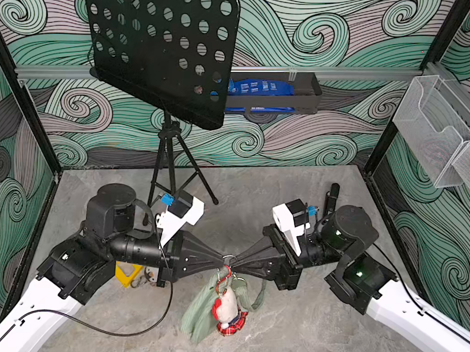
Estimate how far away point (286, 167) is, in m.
1.26
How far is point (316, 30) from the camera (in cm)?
89.5
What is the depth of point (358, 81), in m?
1.01
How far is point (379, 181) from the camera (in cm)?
123.0
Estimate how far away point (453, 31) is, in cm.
86.3
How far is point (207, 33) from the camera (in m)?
0.62
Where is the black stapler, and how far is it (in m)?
(332, 195), 1.104 m
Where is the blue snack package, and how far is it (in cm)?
(246, 86), 94.4 cm
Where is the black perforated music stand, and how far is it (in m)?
(170, 41), 0.683 m
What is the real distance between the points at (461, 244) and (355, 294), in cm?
54.3
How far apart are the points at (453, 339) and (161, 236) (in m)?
0.43
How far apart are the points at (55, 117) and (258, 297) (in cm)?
87.6
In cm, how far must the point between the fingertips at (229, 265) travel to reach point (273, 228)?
10.1
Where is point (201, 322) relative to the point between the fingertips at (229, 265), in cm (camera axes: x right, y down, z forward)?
-4.8, 9.9, 0.5
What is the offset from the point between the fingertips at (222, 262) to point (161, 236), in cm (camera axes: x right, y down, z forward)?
-9.7, -4.6, -2.5
